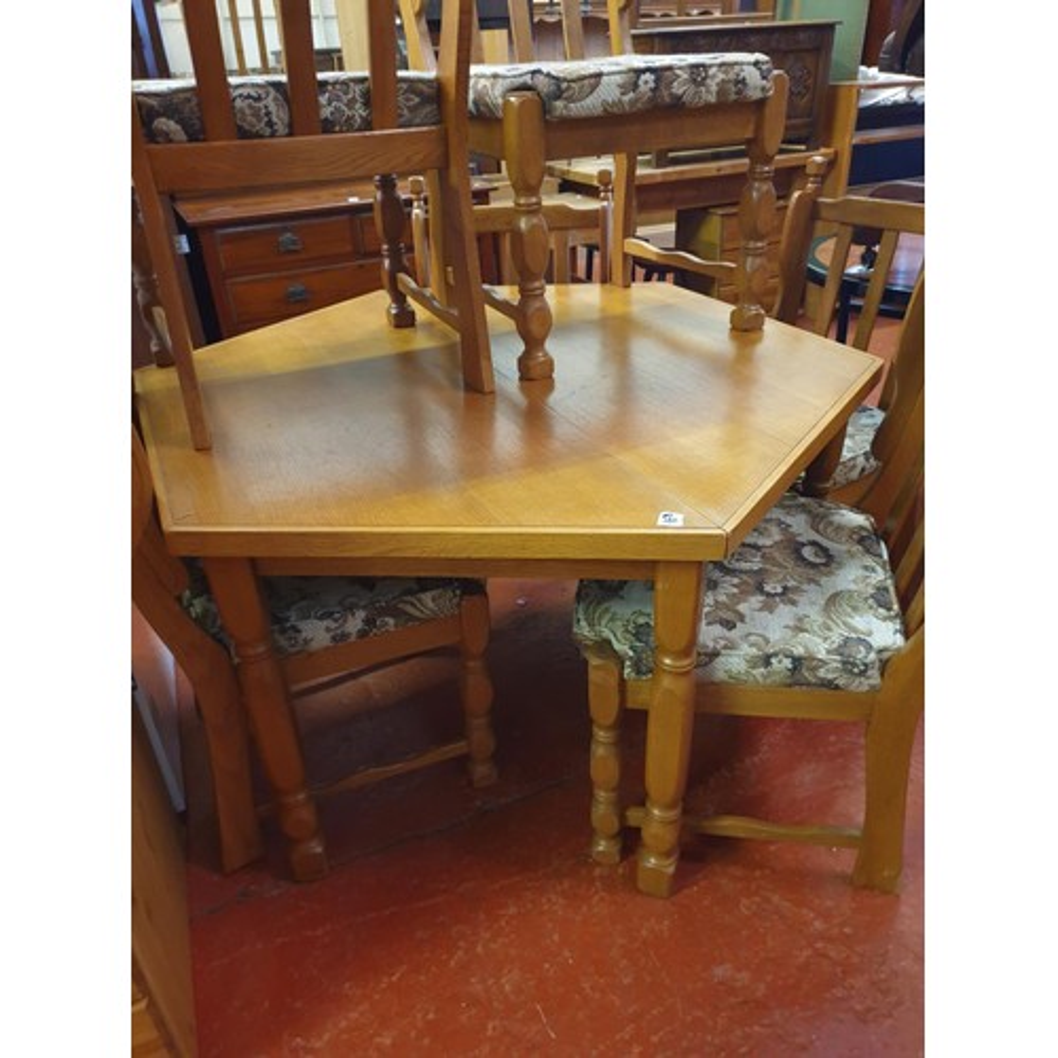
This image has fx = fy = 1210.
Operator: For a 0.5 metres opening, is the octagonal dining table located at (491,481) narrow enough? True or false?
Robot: False
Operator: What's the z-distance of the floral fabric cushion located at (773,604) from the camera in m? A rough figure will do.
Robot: 1.9 metres
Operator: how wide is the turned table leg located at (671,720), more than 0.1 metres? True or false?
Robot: False
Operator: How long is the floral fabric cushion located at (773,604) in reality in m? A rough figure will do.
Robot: 0.5 metres
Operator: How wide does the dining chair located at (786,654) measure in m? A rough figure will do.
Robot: 0.6 metres
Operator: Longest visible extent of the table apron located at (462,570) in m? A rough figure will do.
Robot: 0.6 metres
